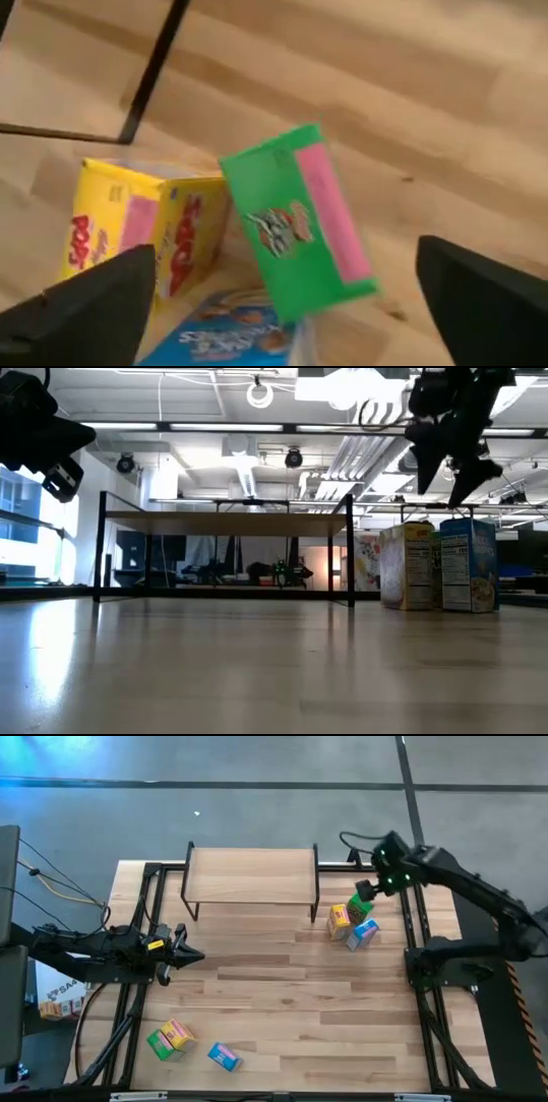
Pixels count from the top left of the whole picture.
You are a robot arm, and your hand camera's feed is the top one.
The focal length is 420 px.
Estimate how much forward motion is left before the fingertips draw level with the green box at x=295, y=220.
approx. 52 mm
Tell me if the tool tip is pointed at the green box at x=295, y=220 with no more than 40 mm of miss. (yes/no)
yes
